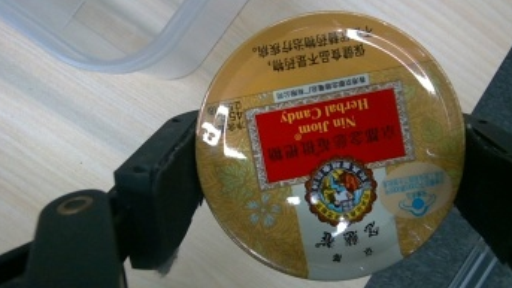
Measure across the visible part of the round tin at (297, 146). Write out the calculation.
Actual span ≈ 5.9 cm
Edge pixels: (197, 146), (463, 146)
Span in pixels = 463 - 197 = 266 px
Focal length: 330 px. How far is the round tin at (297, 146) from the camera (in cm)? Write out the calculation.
Distance from the camera = focal length * actual span / span in pixels = 330 * 5.9 / 266 = 7.3 cm
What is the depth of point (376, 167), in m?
0.071
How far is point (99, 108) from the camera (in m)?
0.235
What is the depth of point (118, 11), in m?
0.237
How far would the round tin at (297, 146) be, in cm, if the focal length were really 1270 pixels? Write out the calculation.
Distance from the camera = focal length * actual span / span in pixels = 1270 * 5.9 / 266 = 28.2 cm
